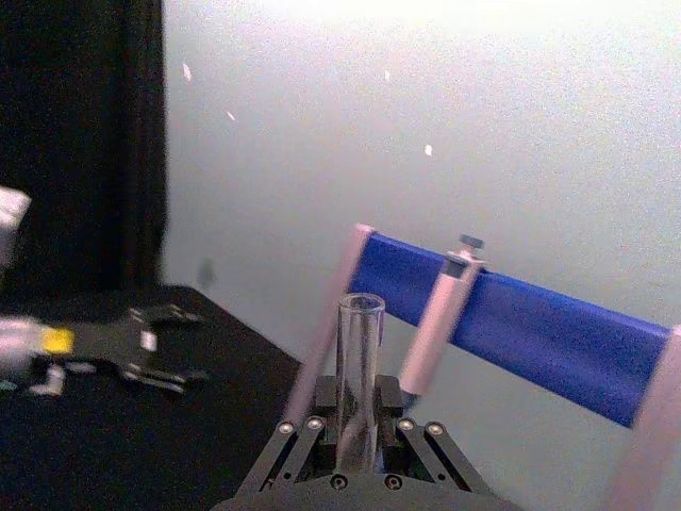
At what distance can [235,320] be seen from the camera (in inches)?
32.13

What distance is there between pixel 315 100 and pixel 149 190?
55.5 centimetres

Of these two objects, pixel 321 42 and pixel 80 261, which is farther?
pixel 80 261

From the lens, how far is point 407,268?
0.398m

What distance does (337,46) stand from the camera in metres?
0.584

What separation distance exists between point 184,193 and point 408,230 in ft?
1.999

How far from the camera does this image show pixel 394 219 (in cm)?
54.6

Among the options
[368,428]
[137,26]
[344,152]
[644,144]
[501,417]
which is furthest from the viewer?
[137,26]

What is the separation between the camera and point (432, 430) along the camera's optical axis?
0.438ft

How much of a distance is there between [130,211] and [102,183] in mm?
88

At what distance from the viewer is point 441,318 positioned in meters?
0.334

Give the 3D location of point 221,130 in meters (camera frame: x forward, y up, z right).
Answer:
(0.811, 0.244, -0.225)

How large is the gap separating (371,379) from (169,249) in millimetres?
985

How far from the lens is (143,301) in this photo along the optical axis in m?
0.812

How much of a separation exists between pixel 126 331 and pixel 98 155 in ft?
2.303

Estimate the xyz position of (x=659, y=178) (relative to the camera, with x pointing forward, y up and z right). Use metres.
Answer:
(0.349, 0.065, 0.270)

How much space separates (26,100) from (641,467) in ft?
3.597

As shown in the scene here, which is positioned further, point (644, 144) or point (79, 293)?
point (79, 293)

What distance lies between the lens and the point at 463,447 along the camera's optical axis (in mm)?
498

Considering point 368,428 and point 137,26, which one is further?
point 137,26

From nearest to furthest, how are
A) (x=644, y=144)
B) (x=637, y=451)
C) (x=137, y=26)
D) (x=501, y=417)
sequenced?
(x=637, y=451), (x=644, y=144), (x=501, y=417), (x=137, y=26)

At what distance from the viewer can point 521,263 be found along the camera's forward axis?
1.433 feet

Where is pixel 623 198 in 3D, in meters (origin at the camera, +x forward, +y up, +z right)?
(0.368, 0.051, 0.253)
